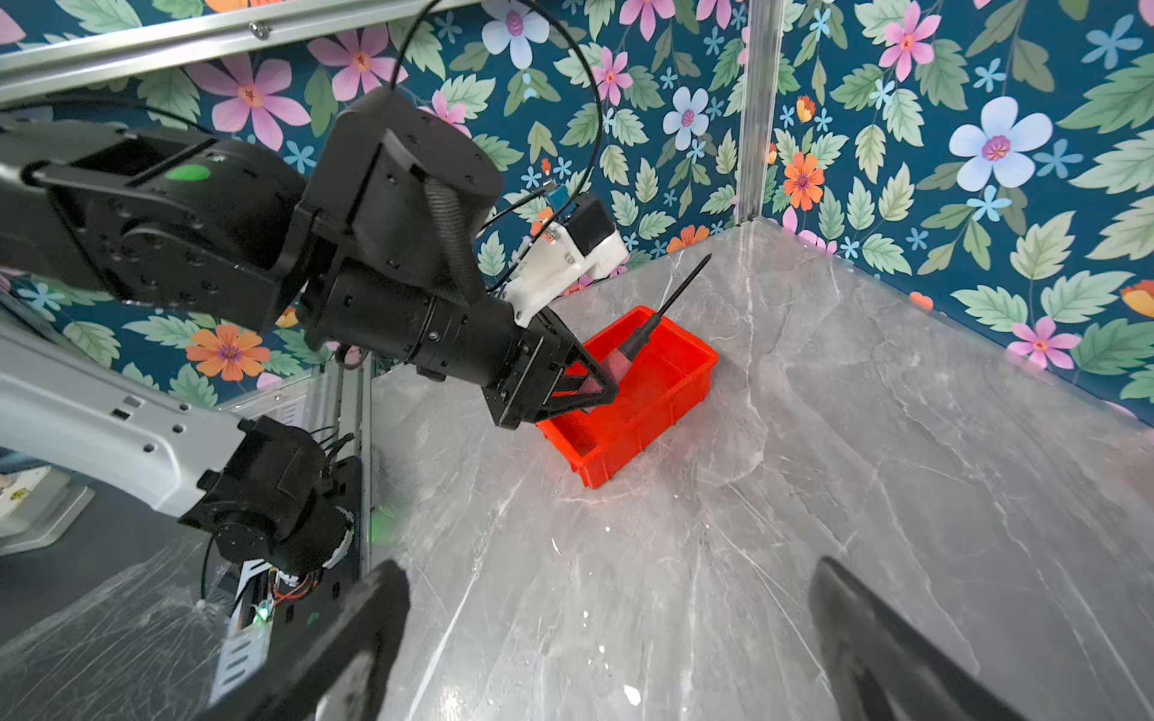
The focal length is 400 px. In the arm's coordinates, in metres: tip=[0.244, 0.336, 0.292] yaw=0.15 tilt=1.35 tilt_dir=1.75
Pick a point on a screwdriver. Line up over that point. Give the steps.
Screwdriver: pixel (619, 362)
Where the gripper would land: below the image
Offset right in the image ≈ 0.005 m
Offset up in the image ≈ 0.218 m
Image right, in the arm's axes = (cos(yaw), sin(yaw)) = (cos(0.15), sin(0.15)) = (0.989, 0.149)
Image up, in the arm's axes = (-sin(yaw), cos(yaw)) = (-0.149, 0.989)
Move = offset right * image right + offset up * image up = 0.005 * (0.989, 0.149) + 0.218 * (-0.149, 0.989) = (-0.028, 0.216) m
Target = tip + move = (0.244, 0.336) + (-0.028, 0.216) = (0.216, 0.552) m
Length of the move = sqrt((-0.028)^2 + 0.216^2) = 0.218 m
Lined up to begin with (within 0.02 m)? 0.218 >= 0.02, so no
